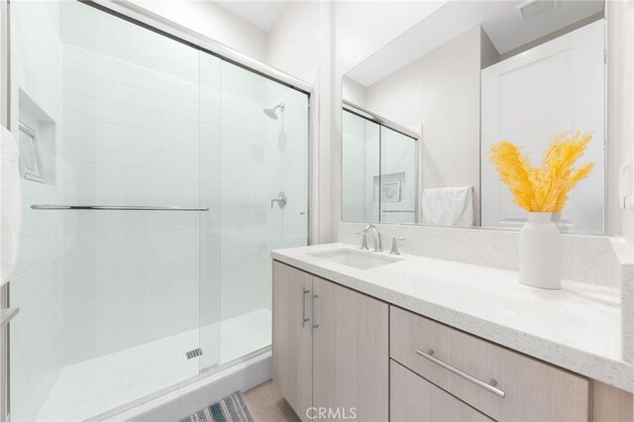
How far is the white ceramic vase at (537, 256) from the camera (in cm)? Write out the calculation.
Edge pixels: (540, 212), (540, 288)
Real span: about 20.2 cm
Span in pixels = 288 - 212 = 76 px
Focal length: about 240 px
Distance = focal length * real span / span in pixels = 240 * 20.2 / 76 = 63.8 cm
